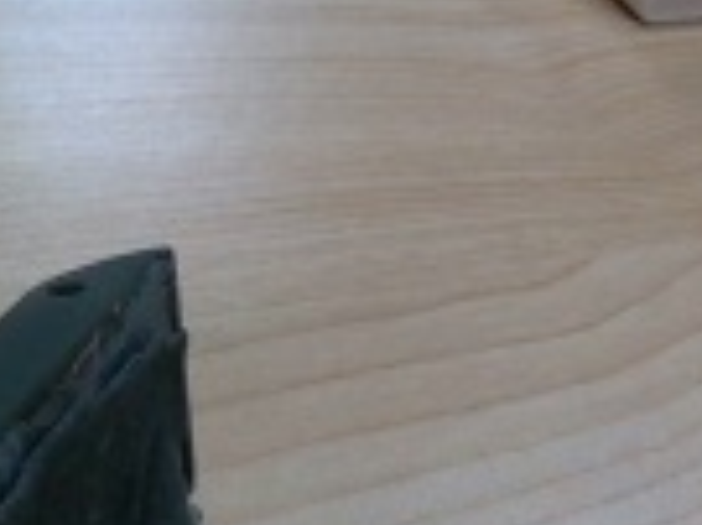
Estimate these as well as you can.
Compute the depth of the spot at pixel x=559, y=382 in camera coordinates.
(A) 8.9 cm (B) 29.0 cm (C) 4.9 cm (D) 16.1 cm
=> D
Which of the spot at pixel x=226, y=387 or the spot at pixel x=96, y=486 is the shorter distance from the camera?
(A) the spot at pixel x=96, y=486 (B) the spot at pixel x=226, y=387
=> A
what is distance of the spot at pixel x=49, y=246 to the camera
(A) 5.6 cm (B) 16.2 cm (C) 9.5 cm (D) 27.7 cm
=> B
